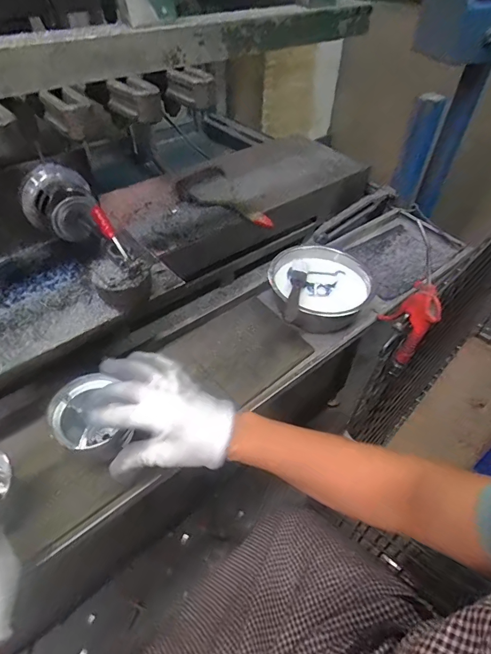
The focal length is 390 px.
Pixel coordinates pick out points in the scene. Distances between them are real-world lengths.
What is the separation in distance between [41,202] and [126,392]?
0.915ft

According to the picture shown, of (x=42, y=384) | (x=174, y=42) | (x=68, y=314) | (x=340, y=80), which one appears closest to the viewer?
(x=174, y=42)

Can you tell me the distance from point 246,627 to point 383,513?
331 mm

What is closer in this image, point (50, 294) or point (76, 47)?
point (76, 47)

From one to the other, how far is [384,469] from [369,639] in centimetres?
17.9

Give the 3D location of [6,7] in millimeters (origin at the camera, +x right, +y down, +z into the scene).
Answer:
(-347, -463, 561)

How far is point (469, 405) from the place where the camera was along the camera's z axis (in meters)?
1.276

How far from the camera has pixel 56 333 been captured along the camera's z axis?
445 mm

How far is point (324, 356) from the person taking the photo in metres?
0.596

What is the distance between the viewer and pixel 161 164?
109.6 cm

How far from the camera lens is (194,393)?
41.5cm

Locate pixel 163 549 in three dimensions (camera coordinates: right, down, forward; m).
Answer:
(-0.234, 0.630, 1.096)

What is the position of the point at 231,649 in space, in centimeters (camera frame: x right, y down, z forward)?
(-1.9, 45.1, 54.1)

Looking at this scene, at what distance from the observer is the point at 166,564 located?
1.084 metres

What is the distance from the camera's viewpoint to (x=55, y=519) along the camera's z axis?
16.95 inches

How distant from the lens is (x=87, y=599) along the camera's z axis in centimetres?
101.4

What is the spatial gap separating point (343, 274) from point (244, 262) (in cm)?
22.7

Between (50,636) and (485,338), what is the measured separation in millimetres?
1605

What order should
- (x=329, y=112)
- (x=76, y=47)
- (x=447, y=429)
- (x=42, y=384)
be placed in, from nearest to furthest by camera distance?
(x=76, y=47)
(x=42, y=384)
(x=447, y=429)
(x=329, y=112)

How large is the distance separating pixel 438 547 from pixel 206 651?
0.411 m

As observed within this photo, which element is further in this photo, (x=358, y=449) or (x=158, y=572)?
(x=158, y=572)

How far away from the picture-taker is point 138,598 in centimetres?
103.7

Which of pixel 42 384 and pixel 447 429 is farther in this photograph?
pixel 447 429
